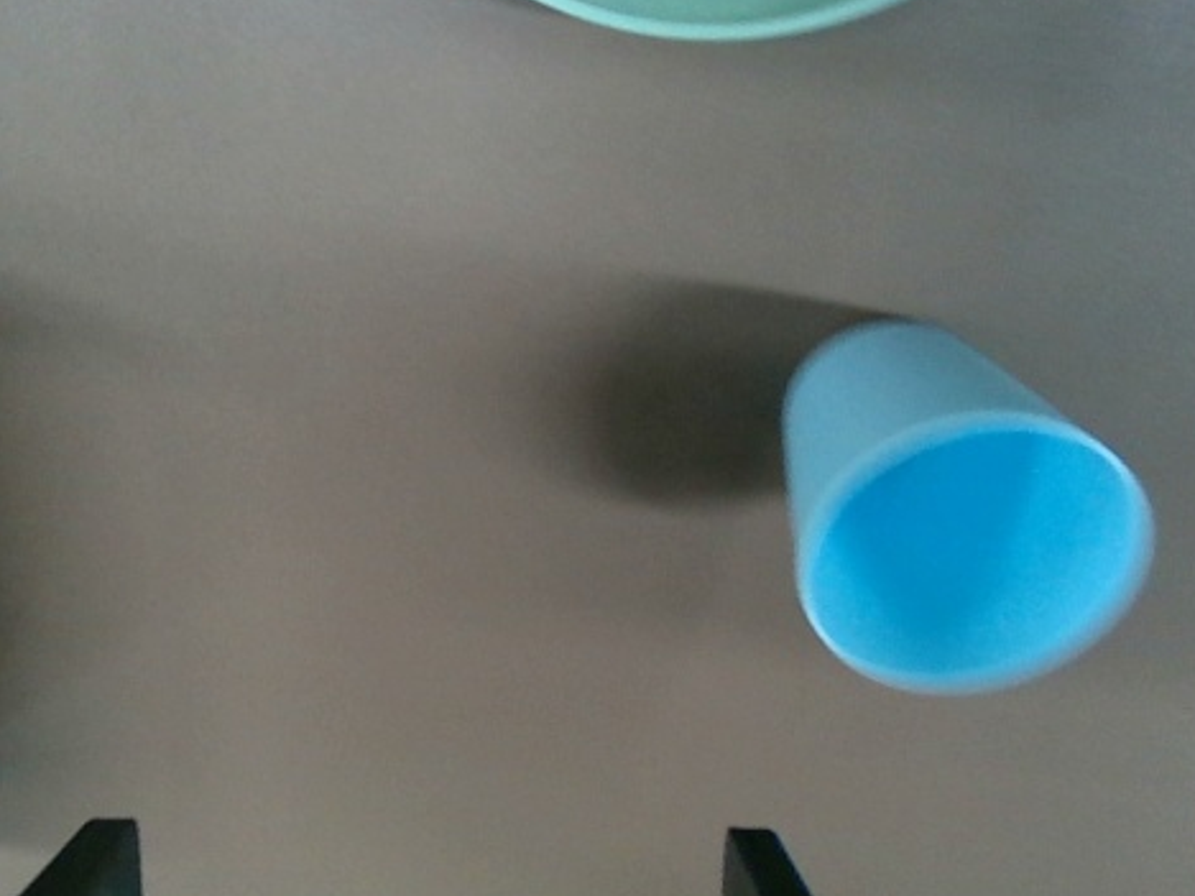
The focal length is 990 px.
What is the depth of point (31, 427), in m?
0.321
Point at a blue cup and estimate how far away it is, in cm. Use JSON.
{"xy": [974, 534], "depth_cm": 28.1}
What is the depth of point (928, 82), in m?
0.253
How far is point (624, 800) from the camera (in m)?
0.404
